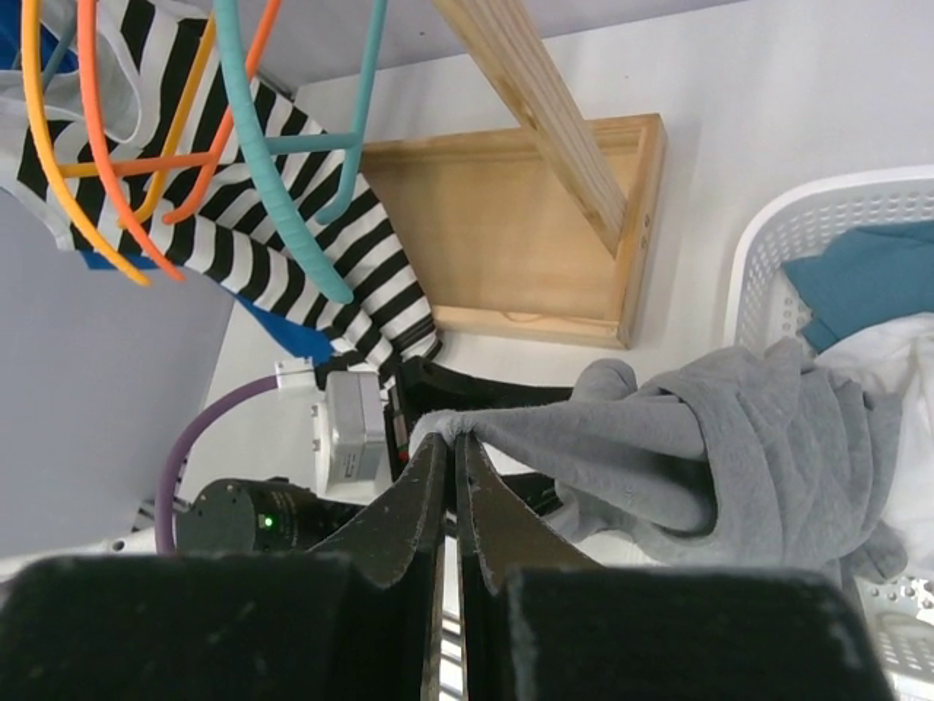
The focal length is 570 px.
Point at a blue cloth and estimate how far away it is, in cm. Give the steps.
Location: (870, 278)
Edge pixels: (850, 229), (884, 321)
Size in the image = sqrt((884 - 850)^2 + (321 - 229)^2) = 98 px
True size ≈ 8.1 cm
Distance from the camera = focal length * true size / size in the image = 570 * 8.1 / 98 = 47.1 cm
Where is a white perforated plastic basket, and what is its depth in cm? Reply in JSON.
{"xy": [799, 222], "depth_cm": 47.4}
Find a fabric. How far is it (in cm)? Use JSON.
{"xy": [890, 357], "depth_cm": 44.1}
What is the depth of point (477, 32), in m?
0.314
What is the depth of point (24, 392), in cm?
73.9
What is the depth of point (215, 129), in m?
0.527
